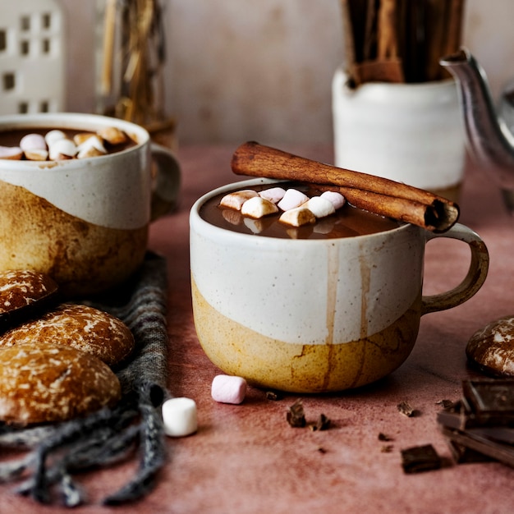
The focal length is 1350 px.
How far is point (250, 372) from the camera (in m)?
0.52
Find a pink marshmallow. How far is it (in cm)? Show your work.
Position in the image: (228, 389)
Edges: (211, 387), (245, 391)
Apparent size = √((245 - 211)² + (391 - 387)²) = 34 px
True size ≈ 1.3 cm
Distance from the camera = focal length · true size / apparent size = 1350 · 1.3 / 34 = 51.6 cm
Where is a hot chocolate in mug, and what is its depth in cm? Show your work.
Position in the image: (315, 300)
Edges: (195, 302), (478, 290)
Apparent size = √((478 - 195)² + (302 - 290)²) = 283 px
True size ≈ 10.8 cm
Distance from the camera = focal length · true size / apparent size = 1350 · 10.8 / 283 = 51.5 cm
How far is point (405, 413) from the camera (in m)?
0.52
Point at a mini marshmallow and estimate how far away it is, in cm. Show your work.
Position in the image: (180, 417)
Edges: (179, 397), (180, 437)
Apparent size = √((180 - 179)² + (437 - 397)²) = 40 px
True size ≈ 1.5 cm
Distance from the camera = focal length · true size / apparent size = 1350 · 1.5 / 40 = 50.6 cm
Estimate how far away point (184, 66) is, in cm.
95.8
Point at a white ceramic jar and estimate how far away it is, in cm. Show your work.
Position in the image: (401, 131)
Edges: (333, 103), (463, 158)
Apparent size = √((463 - 333)² + (158 - 103)²) = 141 px
True size ≈ 7.8 cm
Distance from the camera = focal length · true size / apparent size = 1350 · 7.8 / 141 = 74.7 cm
